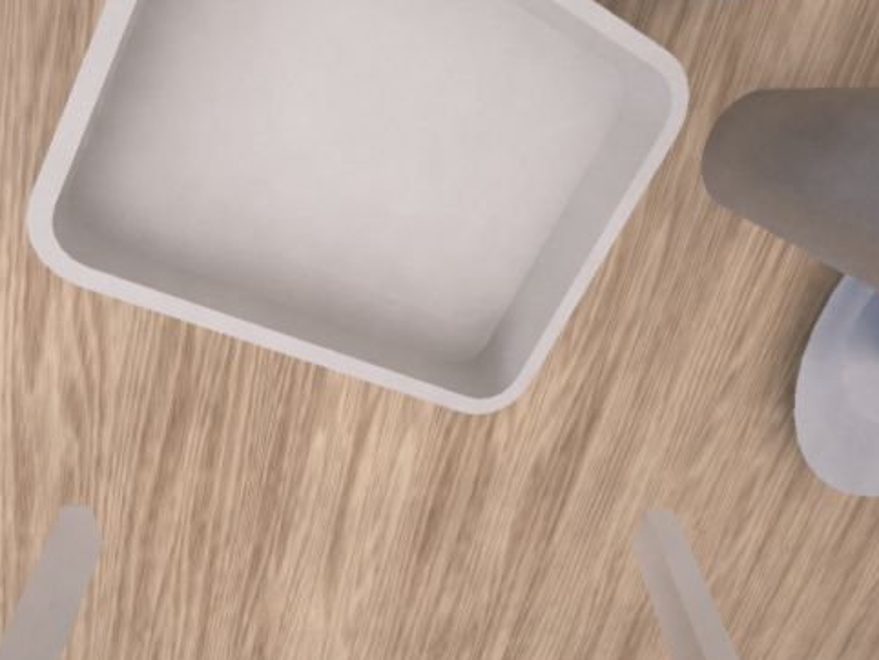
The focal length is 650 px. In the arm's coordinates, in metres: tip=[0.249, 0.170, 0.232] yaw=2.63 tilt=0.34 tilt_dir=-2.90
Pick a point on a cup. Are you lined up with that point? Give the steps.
Cup: at (848, 181)
Going straight down, the gripper lands at: (273, 250)
Offset right in the picture ≈ 0.197 m
Offset up in the picture ≈ 0.038 m
Picture right, in the arm's axes = (cos(yaw), sin(yaw)) = (cos(2.63), sin(2.63)) = (-0.872, 0.490)
Picture up, in the arm's axes = (-sin(yaw), cos(yaw)) = (-0.490, -0.872)
Move = offset right · picture right + offset up · picture up = 0.197 · (-0.872, 0.490) + 0.038 · (-0.490, -0.872) = (-0.190, 0.063) m
New position = tip + move = (0.249, 0.170) + (-0.190, 0.063) = (0.059, 0.233) m
Distance to move = √((-0.190)² + 0.063²) = 0.200 m
Lined up (within 0.02 m)? 0.200 ≥ 0.02, so no
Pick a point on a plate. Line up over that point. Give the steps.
Plate: at (868, 402)
Going straight down, the gripper lands at: (273, 250)
Offset right in the picture ≈ 0.357 m
Offset up in the picture ≈ -0.127 m
Picture right, in the arm's axes = (cos(yaw), sin(yaw)) = (cos(2.63), sin(2.63)) = (-0.872, 0.490)
Picture up, in the arm's axes = (-sin(yaw), cos(yaw)) = (-0.490, -0.872)
Move = offset right · picture right + offset up · picture up = 0.357 · (-0.872, 0.490) + (-0.127) · (-0.490, -0.872) = (-0.249, 0.286) m
New position = tip + move = (0.249, 0.170) + (-0.249, 0.286) = (0.000, 0.456) m
Distance to move = √((-0.249)² + 0.286²) = 0.379 m
Lined up to begin with (within 0.02 m)? 0.379 ≥ 0.02, so no
